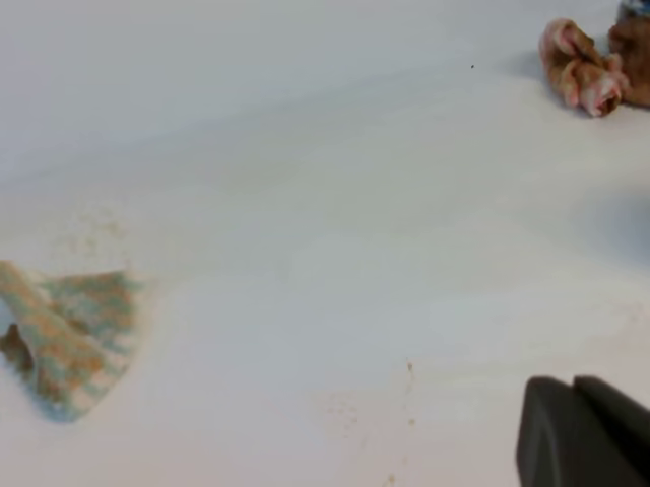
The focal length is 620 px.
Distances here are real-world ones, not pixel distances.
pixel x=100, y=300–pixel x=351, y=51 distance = 30.7 cm
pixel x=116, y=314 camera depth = 36.0 cm
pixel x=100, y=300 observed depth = 36.5 cm
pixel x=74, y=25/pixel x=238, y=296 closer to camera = pixel x=238, y=296
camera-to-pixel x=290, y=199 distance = 43.9 cm
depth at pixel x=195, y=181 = 47.4 cm
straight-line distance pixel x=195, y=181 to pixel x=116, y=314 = 14.9 cm
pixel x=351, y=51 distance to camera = 53.1 cm
